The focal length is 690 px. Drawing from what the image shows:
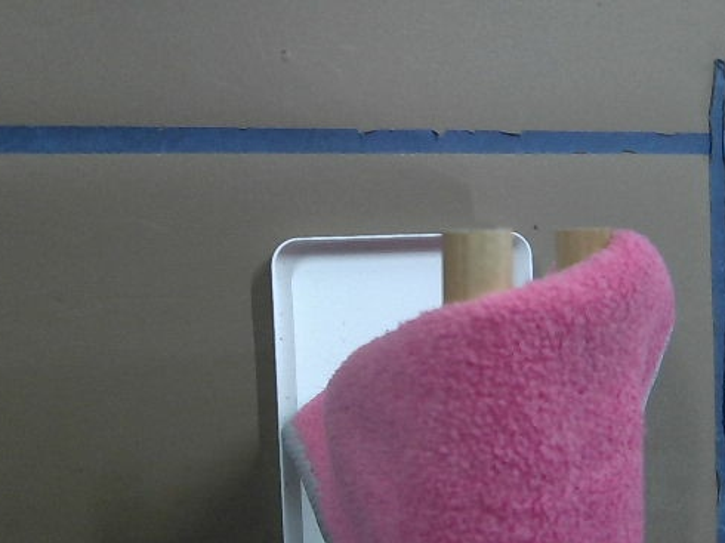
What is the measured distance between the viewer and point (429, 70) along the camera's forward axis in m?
0.284

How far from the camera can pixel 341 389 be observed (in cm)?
16.2

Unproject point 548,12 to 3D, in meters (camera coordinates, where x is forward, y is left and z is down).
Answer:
(0.294, -0.080, -0.111)

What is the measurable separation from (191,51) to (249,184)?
0.176 feet

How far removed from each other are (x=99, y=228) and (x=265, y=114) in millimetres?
75

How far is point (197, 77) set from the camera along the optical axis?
0.266 metres

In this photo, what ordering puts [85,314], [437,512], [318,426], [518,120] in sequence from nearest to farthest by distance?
1. [437,512]
2. [318,426]
3. [85,314]
4. [518,120]

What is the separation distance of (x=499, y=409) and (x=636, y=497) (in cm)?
4.3

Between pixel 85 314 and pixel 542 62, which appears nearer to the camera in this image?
pixel 85 314

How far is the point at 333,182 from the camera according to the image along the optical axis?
27.7cm

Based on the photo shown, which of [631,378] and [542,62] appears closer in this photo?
[631,378]

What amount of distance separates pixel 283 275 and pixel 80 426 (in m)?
0.093

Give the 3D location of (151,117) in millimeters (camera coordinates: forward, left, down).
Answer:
(263, 78, -57)

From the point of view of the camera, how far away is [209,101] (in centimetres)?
26.7

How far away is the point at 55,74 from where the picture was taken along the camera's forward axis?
257 millimetres

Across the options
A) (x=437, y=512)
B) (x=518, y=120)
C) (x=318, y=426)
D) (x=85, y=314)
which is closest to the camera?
(x=437, y=512)

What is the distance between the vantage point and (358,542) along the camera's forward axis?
155 millimetres

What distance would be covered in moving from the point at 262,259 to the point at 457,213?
8.3 centimetres

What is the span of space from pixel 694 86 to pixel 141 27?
0.238 meters

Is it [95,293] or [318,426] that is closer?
[318,426]

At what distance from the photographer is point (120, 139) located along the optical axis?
261 millimetres

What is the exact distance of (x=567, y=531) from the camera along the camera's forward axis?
0.141 meters

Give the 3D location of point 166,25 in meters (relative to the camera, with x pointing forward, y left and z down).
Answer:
(0.264, 0.073, -0.092)
